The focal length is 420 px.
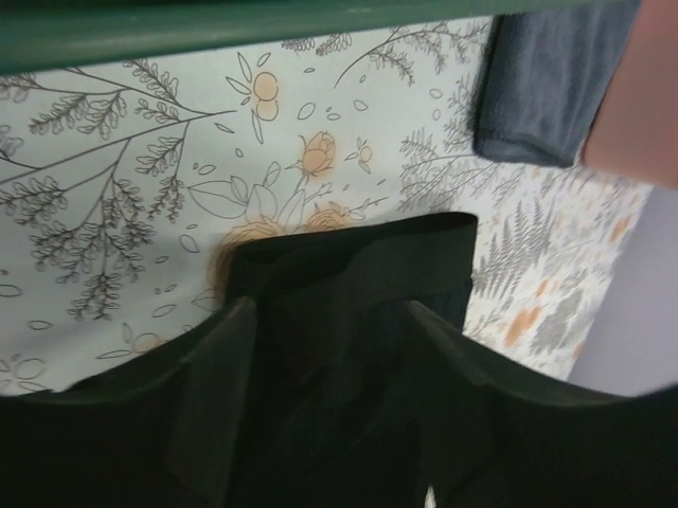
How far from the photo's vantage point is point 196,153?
0.475 feet

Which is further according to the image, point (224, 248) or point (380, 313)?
point (380, 313)

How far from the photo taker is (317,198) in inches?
7.48

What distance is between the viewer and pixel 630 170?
360mm

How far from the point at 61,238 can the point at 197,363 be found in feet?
0.239

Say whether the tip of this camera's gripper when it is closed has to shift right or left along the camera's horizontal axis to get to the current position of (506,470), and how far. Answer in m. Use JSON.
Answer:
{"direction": "right", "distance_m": 0.028}

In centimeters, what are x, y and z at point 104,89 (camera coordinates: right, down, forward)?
(-6.6, -4.9, 12.0)

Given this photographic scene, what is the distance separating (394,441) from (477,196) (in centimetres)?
17.9

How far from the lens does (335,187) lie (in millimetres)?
195

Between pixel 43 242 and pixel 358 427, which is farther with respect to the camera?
pixel 358 427

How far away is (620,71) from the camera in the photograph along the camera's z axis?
35.3cm

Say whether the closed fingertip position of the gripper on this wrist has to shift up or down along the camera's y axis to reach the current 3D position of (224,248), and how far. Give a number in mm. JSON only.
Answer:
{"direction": "up", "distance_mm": 22}

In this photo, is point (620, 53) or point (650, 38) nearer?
point (620, 53)

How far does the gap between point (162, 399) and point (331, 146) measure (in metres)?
0.139

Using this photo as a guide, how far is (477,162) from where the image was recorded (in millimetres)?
271

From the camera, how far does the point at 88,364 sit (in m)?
0.147

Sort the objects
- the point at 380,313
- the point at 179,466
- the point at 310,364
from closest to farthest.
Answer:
the point at 179,466 < the point at 310,364 < the point at 380,313

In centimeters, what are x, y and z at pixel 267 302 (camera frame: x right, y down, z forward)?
(-2.5, 1.7, 16.2)

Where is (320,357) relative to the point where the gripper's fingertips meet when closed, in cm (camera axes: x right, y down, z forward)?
(-0.3, 2.4, 2.5)

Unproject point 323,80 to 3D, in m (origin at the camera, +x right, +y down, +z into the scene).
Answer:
(-0.003, -0.072, 0.169)

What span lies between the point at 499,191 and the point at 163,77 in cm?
25.1

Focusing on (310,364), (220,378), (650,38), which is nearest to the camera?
(220,378)

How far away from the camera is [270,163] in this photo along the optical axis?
0.167 meters

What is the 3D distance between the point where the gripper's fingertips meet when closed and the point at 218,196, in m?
0.058

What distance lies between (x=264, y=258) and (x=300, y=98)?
0.214 feet

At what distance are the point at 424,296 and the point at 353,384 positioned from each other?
66mm

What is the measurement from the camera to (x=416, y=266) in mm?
222
